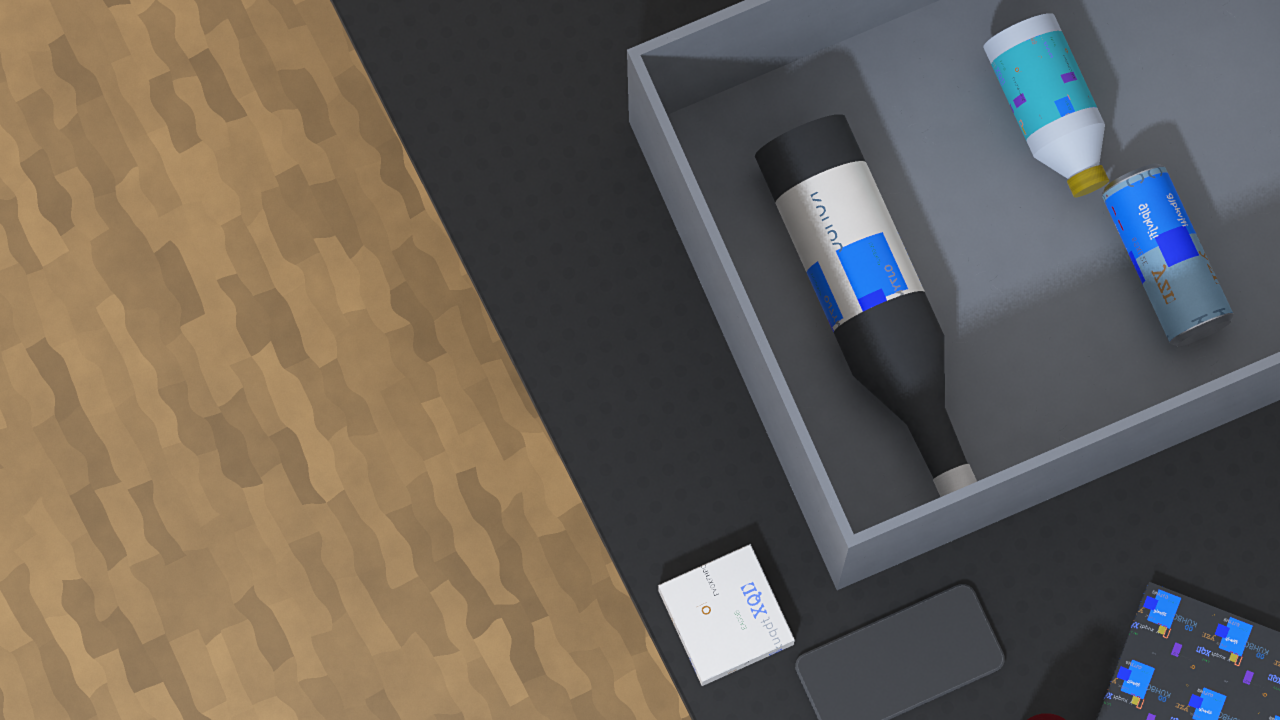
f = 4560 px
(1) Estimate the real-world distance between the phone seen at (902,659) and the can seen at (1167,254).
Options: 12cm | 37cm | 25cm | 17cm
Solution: 37cm
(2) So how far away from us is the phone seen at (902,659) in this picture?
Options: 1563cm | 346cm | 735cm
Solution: 346cm
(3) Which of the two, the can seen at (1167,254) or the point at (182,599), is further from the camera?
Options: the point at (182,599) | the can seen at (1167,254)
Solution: the point at (182,599)
